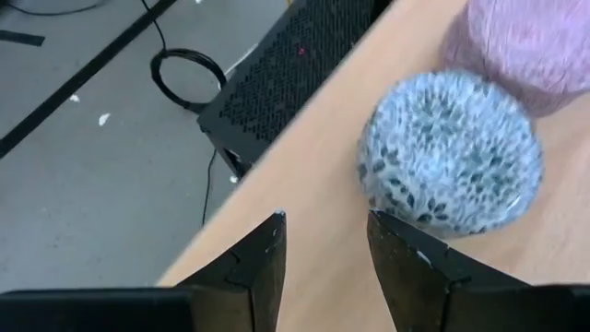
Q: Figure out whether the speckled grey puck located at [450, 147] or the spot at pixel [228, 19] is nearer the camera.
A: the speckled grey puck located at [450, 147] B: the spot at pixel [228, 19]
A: A
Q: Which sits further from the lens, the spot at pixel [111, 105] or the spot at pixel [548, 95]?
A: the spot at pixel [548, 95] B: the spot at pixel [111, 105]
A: B
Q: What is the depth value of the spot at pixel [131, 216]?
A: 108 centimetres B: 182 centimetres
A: A
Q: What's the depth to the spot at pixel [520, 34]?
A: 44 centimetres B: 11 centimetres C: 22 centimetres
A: B
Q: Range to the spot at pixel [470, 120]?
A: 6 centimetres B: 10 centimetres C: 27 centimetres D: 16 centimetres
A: B
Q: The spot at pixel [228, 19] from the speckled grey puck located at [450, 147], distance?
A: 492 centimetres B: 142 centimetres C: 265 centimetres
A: B
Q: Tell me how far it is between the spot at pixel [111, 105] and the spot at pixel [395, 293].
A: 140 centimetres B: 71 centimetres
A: A
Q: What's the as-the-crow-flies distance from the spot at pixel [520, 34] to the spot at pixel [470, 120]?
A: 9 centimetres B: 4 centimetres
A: B
